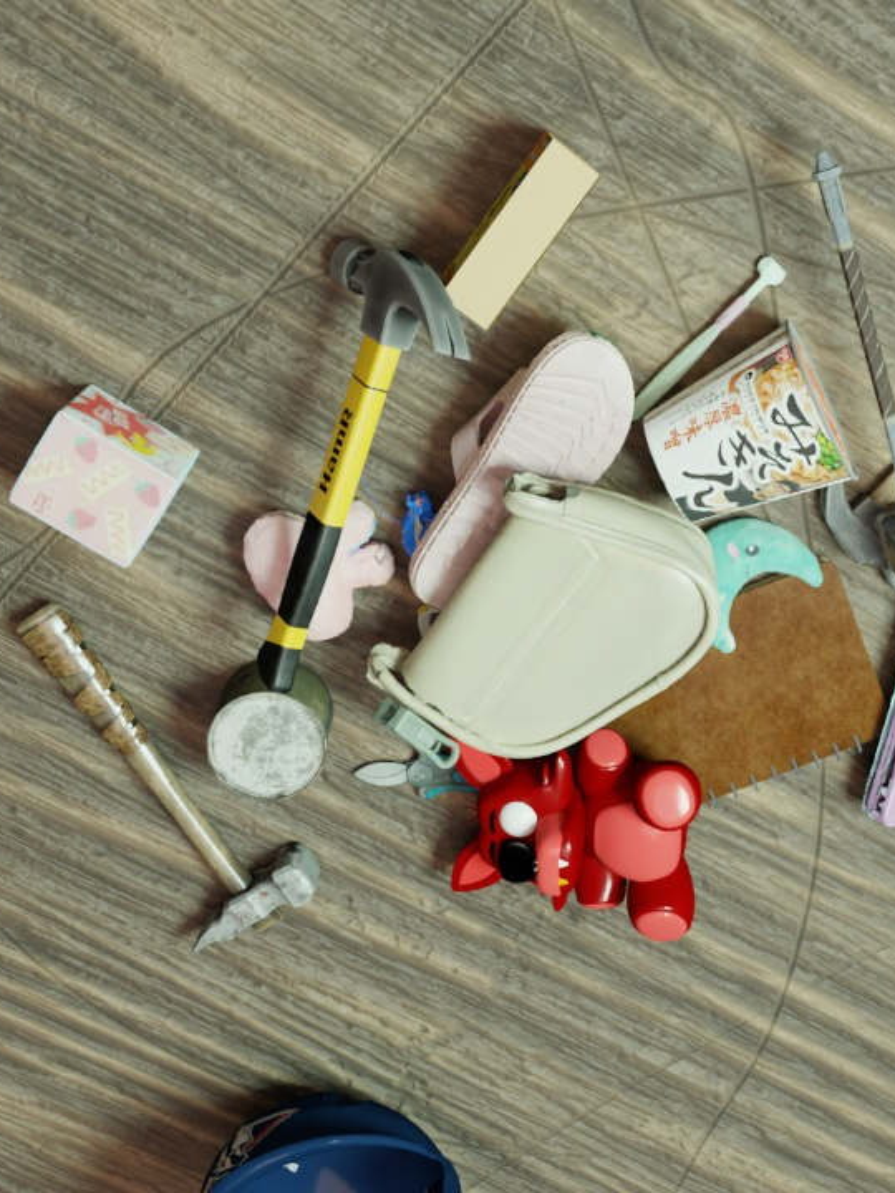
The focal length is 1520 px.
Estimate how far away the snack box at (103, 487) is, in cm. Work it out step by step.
Edges: (41, 438), (165, 513)
Real size: about 10.4 cm
Apparent size = sqrt((165 - 41)^2 + (513 - 438)^2) = 145 px
Depth = focal length * real size / apparent size = 1520 * 10.4 / 145 = 109.0 cm
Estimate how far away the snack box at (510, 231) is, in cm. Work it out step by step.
Edges: (573, 152), (458, 311)
Real size: about 13.5 cm
Apparent size = sqrt((573 - 458)^2 + (311 - 152)^2) = 196 px
Depth = focal length * real size / apparent size = 1520 * 13.5 / 196 = 104.7 cm
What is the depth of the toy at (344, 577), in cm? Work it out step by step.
Edges: (244, 566), (395, 566)
Real size: about 11.3 cm
Apparent size = 395 - 244 = 151 px
Depth = focal length * real size / apparent size = 1520 * 11.3 / 151 = 113.7 cm
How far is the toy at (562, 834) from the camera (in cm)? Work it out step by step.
Edges: (451, 872), (691, 873)
Real size: about 18.5 cm
Apparent size = sqrt((691 - 451)^2 + (873 - 872)^2) = 240 px
Depth = focal length * real size / apparent size = 1520 * 18.5 / 240 = 117.2 cm
